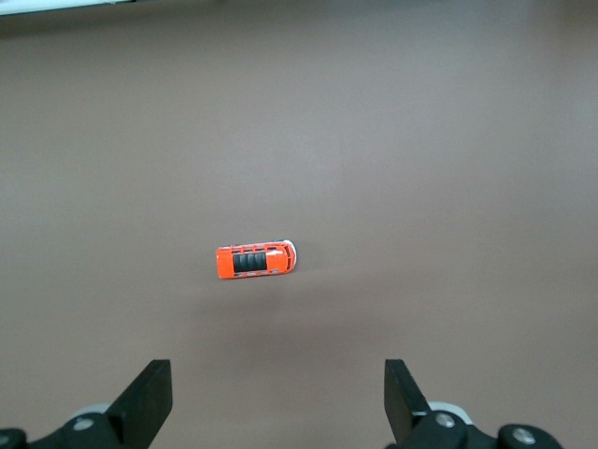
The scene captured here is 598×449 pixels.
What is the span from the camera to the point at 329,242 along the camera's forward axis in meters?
0.590

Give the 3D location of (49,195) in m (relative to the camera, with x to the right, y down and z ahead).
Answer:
(-0.409, -0.054, 0.582)

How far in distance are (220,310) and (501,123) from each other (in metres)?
0.544

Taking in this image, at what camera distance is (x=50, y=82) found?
56.7 cm

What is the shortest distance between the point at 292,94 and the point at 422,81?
20.6 cm

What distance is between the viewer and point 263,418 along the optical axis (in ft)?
2.001

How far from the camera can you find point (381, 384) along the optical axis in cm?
60.6

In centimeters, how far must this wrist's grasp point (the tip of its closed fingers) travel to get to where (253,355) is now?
46.9

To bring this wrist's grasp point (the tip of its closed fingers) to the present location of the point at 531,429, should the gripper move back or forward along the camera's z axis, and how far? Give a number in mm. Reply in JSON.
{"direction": "back", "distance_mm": 64}

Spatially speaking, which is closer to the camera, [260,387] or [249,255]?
[249,255]

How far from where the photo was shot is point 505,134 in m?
0.574

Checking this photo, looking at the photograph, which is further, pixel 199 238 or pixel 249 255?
pixel 199 238

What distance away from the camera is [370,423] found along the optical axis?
0.611m

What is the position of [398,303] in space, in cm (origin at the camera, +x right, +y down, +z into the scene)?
(15.9, 12.3, 59.5)

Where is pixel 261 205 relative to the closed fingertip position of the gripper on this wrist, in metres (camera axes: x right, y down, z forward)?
(-0.055, -0.100, 0.422)

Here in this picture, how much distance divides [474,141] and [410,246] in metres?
0.195

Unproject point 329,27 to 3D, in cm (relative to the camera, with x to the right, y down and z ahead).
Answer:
(4.3, -31.3, 56.1)

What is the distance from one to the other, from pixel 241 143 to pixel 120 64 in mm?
227

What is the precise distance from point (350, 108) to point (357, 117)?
1.7cm

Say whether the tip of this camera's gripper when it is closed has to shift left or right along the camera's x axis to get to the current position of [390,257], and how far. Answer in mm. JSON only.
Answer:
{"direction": "right", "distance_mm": 154}

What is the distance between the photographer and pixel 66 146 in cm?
57.6

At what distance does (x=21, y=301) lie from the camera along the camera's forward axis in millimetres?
595

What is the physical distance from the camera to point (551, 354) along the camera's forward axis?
60.1 cm

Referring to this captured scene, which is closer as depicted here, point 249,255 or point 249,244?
point 249,255

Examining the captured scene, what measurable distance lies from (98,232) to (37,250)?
0.348 ft
